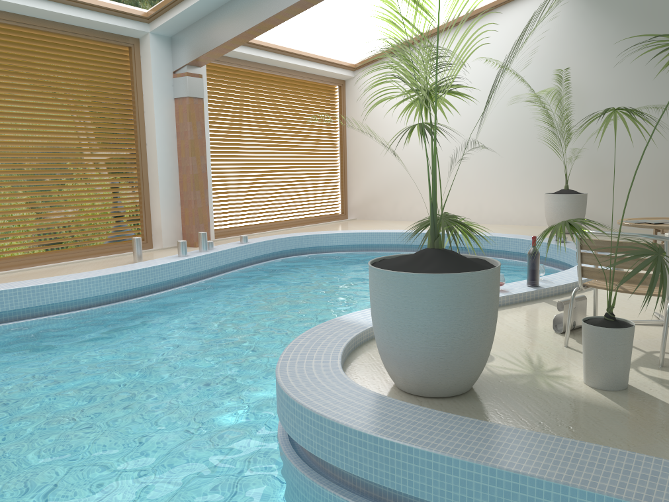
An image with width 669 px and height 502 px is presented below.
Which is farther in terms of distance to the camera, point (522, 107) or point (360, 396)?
point (522, 107)

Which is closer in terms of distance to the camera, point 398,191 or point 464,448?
point 464,448

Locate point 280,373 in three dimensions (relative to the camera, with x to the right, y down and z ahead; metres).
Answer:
(-0.28, 0.63, 3.05)

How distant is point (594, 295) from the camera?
3.94 metres

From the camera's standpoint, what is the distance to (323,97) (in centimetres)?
1251

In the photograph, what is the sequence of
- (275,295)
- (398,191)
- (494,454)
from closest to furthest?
(494,454) < (275,295) < (398,191)

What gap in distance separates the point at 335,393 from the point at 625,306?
2.95 metres

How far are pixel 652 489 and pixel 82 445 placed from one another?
2.60m

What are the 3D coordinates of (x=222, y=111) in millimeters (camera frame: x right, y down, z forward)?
(-1929, -2403, 10136)

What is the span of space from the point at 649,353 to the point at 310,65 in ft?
30.0

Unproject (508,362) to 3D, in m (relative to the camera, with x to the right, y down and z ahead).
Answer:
(1.00, 0.64, 3.37)

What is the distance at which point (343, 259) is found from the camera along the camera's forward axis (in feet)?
29.6

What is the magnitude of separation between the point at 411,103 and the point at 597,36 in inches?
292

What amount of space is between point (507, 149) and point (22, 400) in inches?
369

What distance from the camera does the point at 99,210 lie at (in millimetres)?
8268

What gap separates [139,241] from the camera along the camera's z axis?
24.1ft

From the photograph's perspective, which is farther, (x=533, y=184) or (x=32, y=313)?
(x=533, y=184)

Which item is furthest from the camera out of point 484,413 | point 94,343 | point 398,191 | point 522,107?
point 398,191

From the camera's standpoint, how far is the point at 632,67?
962 cm

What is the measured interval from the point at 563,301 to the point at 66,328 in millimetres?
4226

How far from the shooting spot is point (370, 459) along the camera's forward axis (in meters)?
2.35

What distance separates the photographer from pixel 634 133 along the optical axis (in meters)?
9.73

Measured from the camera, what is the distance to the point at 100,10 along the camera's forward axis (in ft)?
24.7
